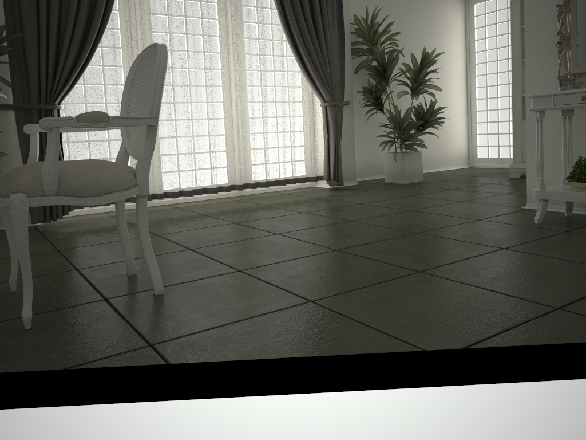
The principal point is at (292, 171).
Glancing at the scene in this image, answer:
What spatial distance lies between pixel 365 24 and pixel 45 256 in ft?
14.7

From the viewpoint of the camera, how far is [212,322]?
5.71ft

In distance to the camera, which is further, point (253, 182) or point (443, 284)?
point (253, 182)

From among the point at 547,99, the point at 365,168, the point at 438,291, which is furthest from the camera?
the point at 365,168

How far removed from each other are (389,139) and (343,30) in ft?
5.74

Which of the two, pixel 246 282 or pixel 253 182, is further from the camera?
pixel 253 182

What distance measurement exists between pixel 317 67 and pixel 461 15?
3.27 m

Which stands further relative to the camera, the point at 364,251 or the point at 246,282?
the point at 364,251

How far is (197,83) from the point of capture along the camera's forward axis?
476 centimetres

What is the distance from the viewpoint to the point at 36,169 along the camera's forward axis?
72.4 inches

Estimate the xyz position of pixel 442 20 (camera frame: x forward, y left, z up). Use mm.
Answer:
(7126, -2111, 2139)

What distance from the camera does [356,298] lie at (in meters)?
1.92

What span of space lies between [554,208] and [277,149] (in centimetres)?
270

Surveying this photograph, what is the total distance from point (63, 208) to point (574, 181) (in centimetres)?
357

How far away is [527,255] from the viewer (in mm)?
2403

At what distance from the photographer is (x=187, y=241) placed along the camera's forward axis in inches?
124

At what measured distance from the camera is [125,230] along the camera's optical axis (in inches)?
93.0

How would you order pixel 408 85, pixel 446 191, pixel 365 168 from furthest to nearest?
pixel 365 168
pixel 408 85
pixel 446 191

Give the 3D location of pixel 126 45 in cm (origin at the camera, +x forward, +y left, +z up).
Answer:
(436, 143, 109)

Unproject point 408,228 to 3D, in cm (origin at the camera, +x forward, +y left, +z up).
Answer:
(321, -73, -36)

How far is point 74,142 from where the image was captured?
419 centimetres

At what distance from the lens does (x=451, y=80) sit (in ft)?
23.9

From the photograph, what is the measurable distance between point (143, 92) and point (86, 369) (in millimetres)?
1165
